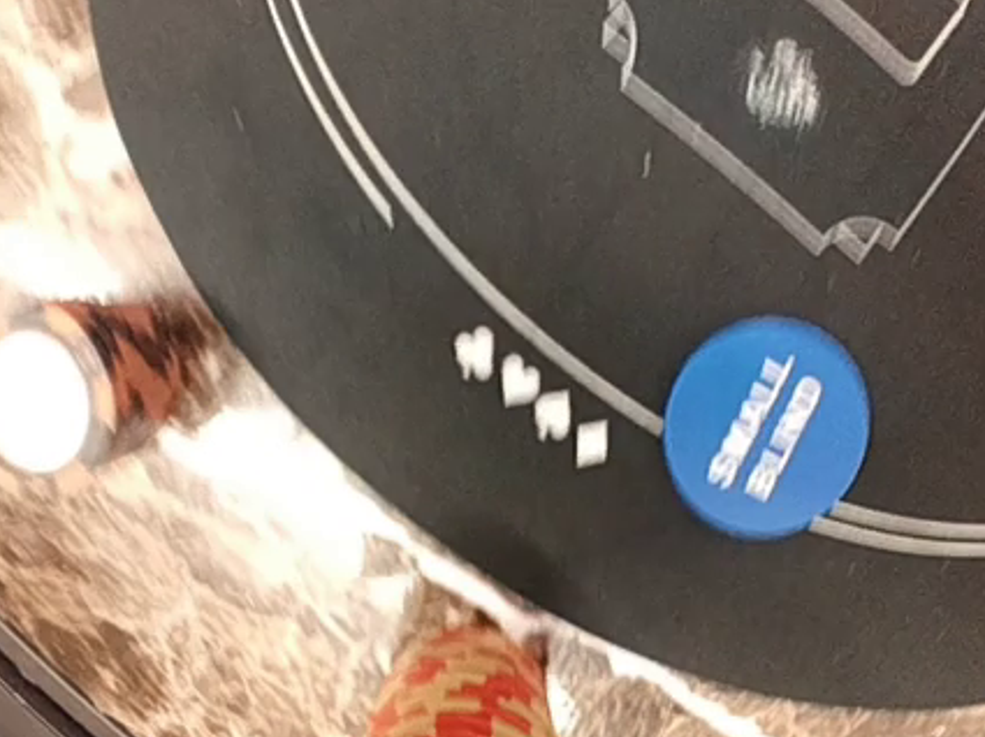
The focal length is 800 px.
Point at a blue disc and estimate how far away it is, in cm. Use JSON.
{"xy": [768, 404], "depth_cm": 16.9}
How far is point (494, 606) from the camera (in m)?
0.185
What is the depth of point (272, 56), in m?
0.159
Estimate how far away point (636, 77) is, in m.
0.160
